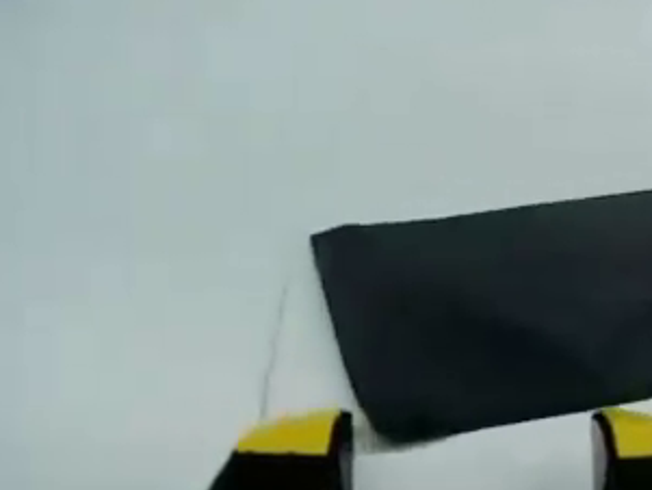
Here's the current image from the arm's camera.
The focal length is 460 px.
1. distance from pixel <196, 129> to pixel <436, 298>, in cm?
They're about 16.7 cm apart.
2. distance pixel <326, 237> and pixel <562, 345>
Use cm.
About 10.0 cm apart.
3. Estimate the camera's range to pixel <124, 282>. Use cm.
17.7 cm or so.
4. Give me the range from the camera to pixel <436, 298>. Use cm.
That's 16.2 cm.
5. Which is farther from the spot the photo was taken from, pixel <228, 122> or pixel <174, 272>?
Looks like pixel <228, 122>.
